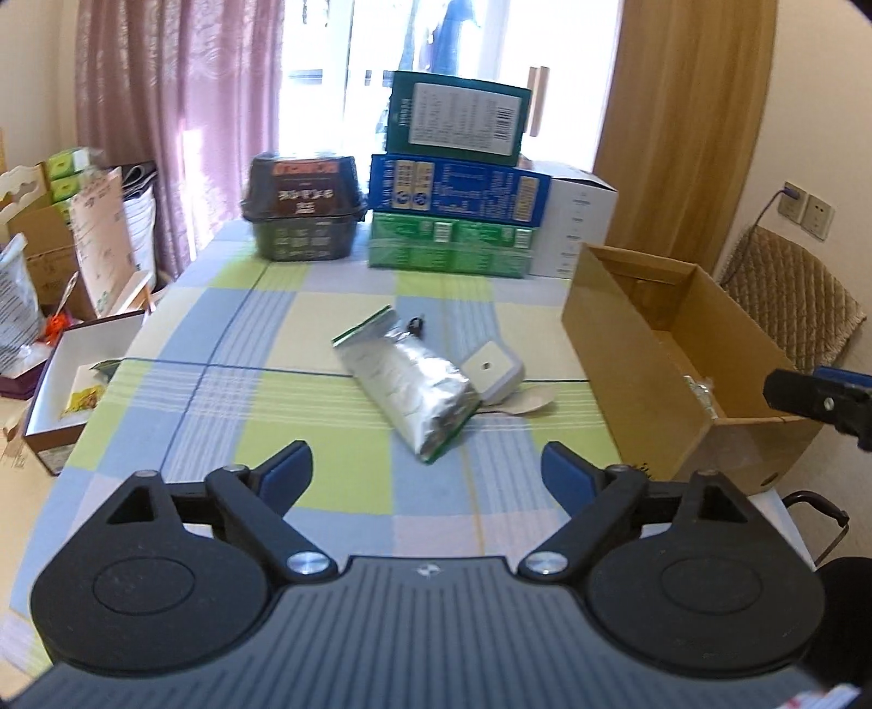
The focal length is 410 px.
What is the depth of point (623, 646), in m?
0.04
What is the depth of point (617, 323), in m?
0.40
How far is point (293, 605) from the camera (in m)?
0.05
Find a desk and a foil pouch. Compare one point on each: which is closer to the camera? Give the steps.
Desk: at (305, 294), depth ≈ 55.3 cm
Foil pouch: at (406, 384), depth ≈ 37.9 cm
Compare the depths: 37.9 < 55.3
Answer: foil pouch
